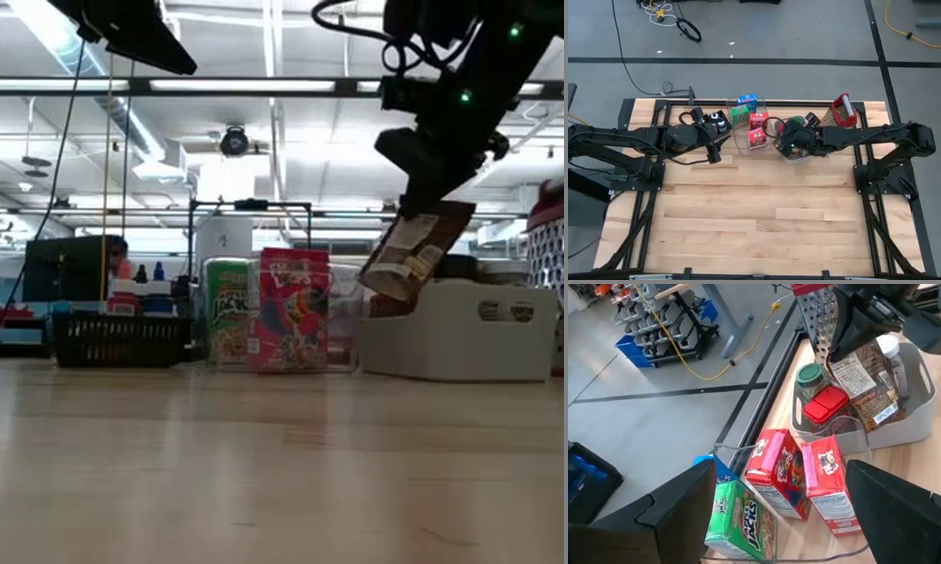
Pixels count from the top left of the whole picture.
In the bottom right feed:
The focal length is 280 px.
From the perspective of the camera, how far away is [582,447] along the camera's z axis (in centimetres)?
215.2

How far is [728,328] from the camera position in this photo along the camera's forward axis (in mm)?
3338

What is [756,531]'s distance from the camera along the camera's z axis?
0.353 meters

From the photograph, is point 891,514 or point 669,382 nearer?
point 891,514

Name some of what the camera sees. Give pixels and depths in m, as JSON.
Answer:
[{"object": "green-lidded jar", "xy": [809, 378], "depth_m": 0.426}, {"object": "red-lidded can", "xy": [827, 405], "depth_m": 0.405}]

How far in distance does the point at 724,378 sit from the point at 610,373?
2.746 metres

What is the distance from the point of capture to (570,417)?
13.182 ft

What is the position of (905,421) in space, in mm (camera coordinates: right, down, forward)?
(198, -3, 355)

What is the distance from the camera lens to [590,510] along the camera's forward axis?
2180 mm

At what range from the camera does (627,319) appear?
320.4 cm

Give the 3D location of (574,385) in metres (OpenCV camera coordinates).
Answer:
(-3.087, -0.656, 4.722)

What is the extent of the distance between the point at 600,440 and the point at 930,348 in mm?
3423

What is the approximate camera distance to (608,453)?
2.805 meters

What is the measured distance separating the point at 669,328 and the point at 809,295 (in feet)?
9.483

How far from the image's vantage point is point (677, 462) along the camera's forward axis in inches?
85.01

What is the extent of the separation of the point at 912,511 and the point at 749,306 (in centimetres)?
378.0

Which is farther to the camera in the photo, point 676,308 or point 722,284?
point 722,284

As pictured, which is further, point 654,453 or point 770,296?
point 770,296
